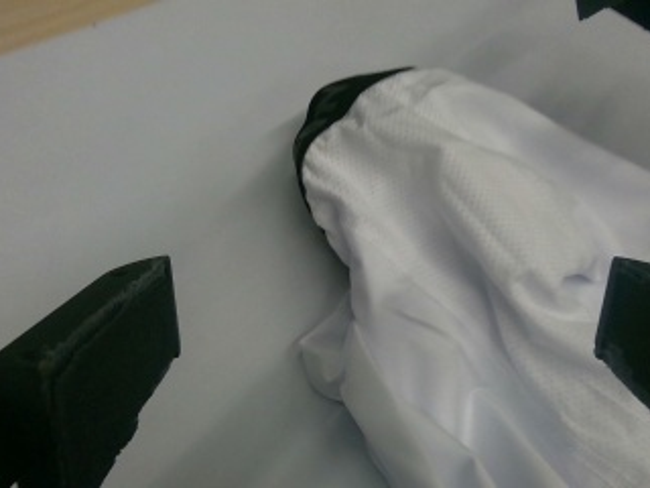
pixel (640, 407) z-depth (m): 0.154
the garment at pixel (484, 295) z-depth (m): 0.176
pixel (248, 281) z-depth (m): 0.197
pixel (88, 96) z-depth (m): 0.234
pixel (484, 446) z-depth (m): 0.167
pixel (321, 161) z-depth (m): 0.181
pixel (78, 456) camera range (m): 0.062
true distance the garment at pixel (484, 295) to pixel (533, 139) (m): 0.095
